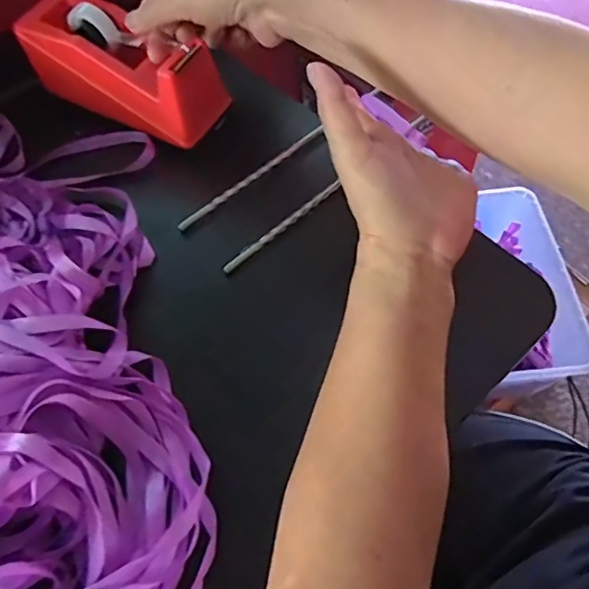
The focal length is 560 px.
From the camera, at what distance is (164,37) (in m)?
0.399

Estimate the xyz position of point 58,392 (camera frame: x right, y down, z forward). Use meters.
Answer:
(-0.123, 0.051, 0.292)

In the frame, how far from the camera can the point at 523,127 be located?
29.9 centimetres

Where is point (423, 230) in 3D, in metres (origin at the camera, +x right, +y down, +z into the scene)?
(0.069, -0.034, 0.296)

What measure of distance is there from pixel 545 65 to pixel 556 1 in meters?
1.865

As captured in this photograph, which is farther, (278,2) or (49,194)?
(49,194)

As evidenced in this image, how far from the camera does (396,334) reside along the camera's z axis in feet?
0.894

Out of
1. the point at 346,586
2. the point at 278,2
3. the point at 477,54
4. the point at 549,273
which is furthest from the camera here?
the point at 549,273

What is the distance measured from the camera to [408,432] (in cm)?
25.9

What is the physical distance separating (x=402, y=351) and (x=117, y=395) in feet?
0.512

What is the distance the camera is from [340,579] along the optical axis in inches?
8.89

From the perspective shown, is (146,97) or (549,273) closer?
(146,97)

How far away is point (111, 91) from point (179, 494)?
0.292m

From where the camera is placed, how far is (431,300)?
0.291 metres

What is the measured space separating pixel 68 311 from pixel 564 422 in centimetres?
100.5

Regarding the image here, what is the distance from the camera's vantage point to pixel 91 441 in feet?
0.986

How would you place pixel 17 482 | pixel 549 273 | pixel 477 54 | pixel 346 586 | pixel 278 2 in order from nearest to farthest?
pixel 346 586 < pixel 17 482 < pixel 477 54 < pixel 278 2 < pixel 549 273

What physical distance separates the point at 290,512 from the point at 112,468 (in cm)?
10.6

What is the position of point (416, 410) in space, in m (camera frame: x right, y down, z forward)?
(0.058, 0.056, 0.265)

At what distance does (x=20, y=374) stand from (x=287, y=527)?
0.520ft

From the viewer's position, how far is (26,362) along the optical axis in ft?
0.962

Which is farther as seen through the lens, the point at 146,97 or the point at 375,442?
the point at 146,97

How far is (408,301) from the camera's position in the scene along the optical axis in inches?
11.17
